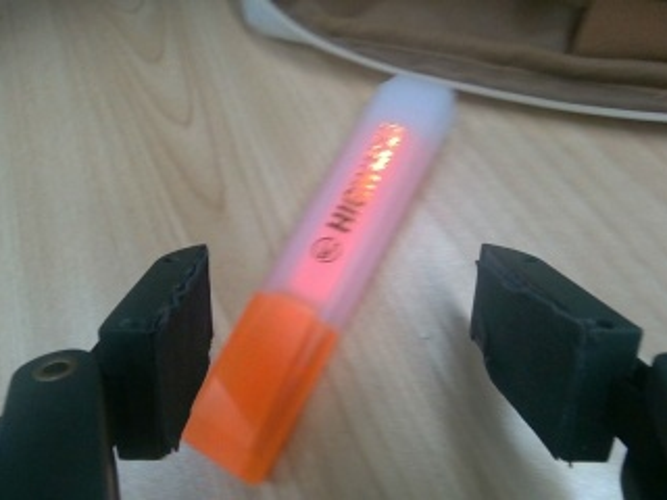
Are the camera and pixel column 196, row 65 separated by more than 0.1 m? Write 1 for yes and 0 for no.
1
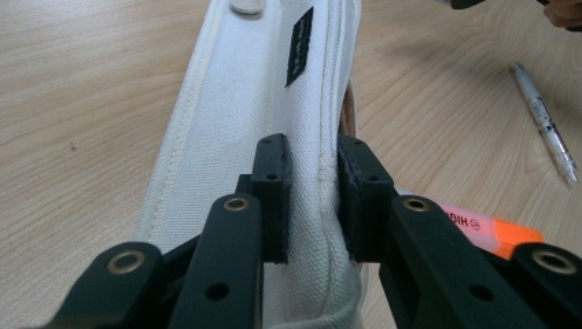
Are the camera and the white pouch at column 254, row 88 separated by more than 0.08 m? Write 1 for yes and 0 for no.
1
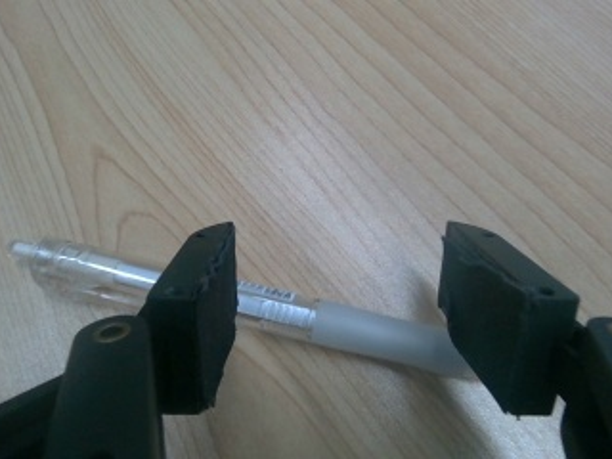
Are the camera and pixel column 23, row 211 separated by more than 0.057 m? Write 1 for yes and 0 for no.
1
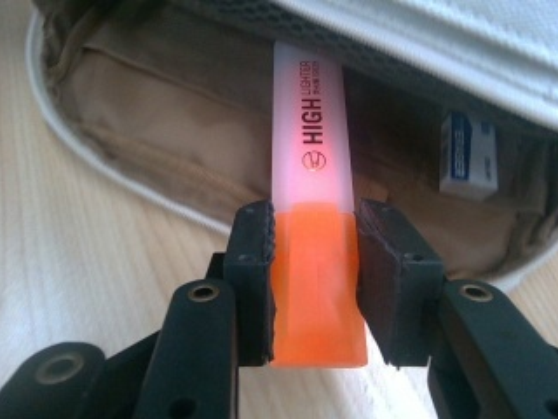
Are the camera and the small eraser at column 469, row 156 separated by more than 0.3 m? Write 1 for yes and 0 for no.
0
